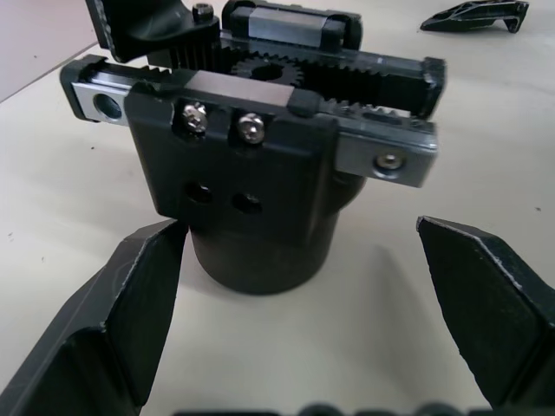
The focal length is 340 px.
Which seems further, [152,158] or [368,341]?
[368,341]

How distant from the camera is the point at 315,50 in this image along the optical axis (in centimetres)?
7.7

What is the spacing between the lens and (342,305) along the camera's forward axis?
10.4cm

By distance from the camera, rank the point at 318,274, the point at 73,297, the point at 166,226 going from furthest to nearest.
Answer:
the point at 318,274
the point at 166,226
the point at 73,297

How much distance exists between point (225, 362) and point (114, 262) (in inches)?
1.68

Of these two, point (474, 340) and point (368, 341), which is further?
point (368, 341)

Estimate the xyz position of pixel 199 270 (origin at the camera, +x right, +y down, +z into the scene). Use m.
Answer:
(-0.025, 0.021, 0.110)

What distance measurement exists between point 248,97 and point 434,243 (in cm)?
6.2

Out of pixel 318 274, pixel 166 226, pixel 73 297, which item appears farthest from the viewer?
pixel 318 274

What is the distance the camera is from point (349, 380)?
0.089m

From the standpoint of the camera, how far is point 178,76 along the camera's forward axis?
0.220 ft

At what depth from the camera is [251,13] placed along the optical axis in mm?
78

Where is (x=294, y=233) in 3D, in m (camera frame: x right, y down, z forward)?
(0.004, 0.006, 0.072)

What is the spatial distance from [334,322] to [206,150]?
6.5cm

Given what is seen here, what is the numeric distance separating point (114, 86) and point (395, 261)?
96 mm

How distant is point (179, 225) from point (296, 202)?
3.9cm

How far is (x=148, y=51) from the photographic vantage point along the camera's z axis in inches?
2.70

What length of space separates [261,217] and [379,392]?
5.6 centimetres

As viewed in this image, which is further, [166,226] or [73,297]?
[166,226]

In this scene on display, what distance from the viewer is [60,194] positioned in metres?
0.129

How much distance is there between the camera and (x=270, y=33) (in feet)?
0.258

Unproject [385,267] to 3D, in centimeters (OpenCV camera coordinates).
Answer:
(3.6, 2.0, 11.3)

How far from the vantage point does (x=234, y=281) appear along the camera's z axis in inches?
3.94
